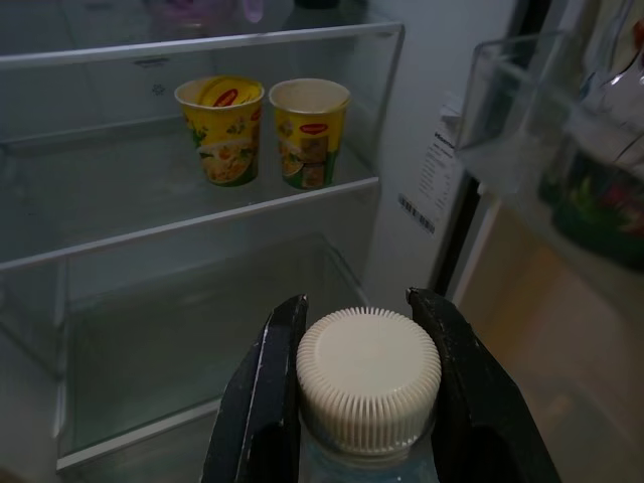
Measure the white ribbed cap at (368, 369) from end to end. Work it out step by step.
True size ≈ 3.0 cm
Edge pixels: (368, 308), (368, 454)
Size in pixels = 454 - 308 = 146 px
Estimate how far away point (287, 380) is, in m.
0.073
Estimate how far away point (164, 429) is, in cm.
50.1
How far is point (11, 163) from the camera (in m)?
0.515
